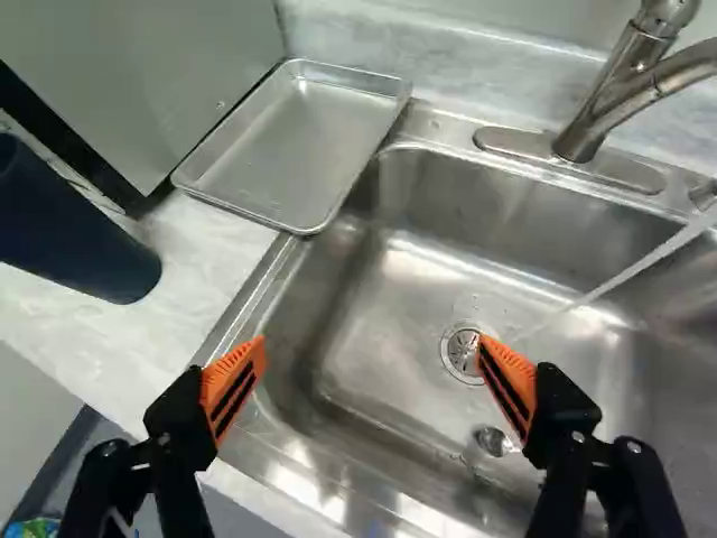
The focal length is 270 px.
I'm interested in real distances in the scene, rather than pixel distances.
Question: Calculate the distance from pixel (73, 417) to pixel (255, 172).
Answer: ~135.9cm

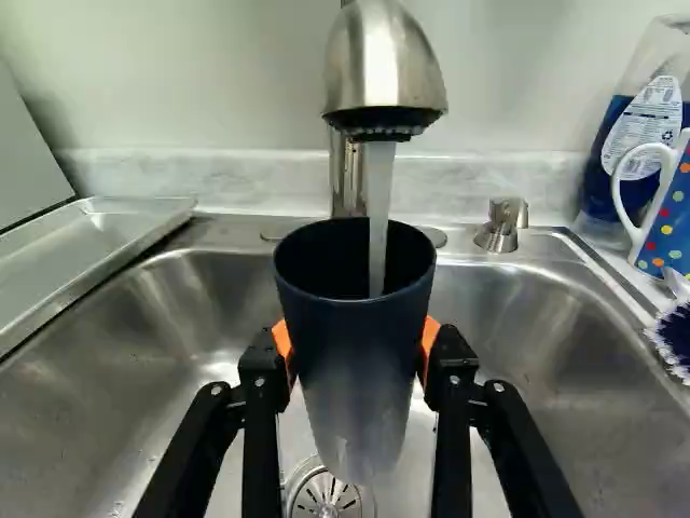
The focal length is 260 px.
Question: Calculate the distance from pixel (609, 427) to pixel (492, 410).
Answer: ~22.4cm

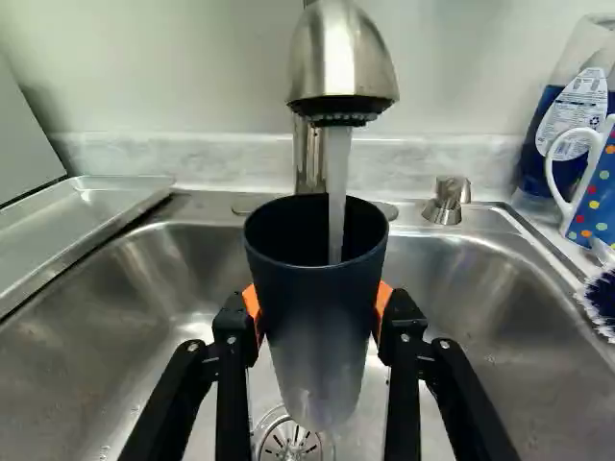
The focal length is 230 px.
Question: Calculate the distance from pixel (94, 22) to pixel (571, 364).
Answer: ~74.8cm

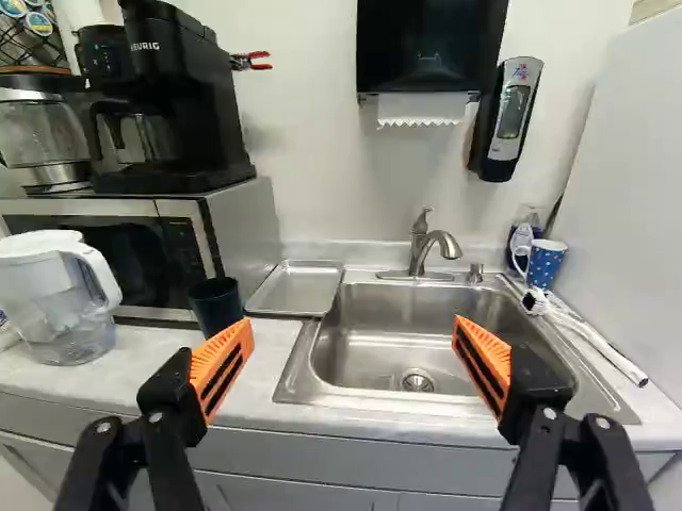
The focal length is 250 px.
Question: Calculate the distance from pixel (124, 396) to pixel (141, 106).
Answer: ~59.6cm

